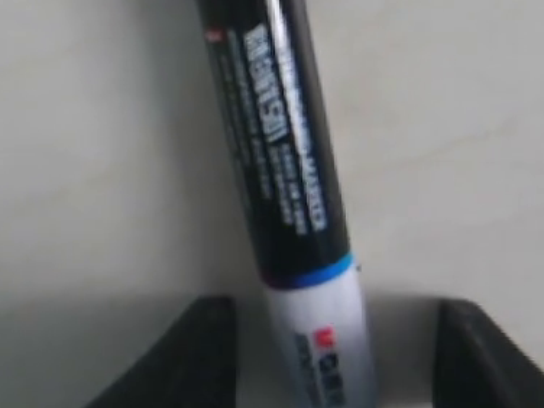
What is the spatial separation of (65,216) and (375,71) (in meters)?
0.057

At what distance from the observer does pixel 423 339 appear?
125 millimetres

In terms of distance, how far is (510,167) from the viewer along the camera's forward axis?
111mm

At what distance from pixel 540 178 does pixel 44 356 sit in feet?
0.304

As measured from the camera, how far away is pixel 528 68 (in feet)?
0.344

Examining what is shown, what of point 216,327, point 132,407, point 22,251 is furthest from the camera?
point 22,251

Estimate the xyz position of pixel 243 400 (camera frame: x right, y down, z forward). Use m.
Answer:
(-0.005, 0.036, 0.134)

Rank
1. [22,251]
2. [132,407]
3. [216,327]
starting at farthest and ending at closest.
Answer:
[22,251] → [216,327] → [132,407]

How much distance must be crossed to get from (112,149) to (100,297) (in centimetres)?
2.8

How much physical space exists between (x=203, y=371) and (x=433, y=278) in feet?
0.146

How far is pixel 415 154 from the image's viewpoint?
112mm

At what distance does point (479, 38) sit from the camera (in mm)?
104

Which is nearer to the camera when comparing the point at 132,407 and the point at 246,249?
the point at 132,407

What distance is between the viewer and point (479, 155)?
0.365ft

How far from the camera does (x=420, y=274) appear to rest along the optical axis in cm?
12.0

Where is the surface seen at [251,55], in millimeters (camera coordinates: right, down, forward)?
(-3, -19, 92)

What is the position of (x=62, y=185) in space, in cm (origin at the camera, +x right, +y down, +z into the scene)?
(-3.4, -0.3, 12.2)

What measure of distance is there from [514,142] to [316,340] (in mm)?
44

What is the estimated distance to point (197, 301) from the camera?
116 millimetres

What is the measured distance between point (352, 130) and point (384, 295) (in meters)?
0.030

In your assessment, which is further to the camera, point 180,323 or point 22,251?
point 22,251

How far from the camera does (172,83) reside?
11.3 centimetres

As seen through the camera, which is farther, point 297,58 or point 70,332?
point 70,332
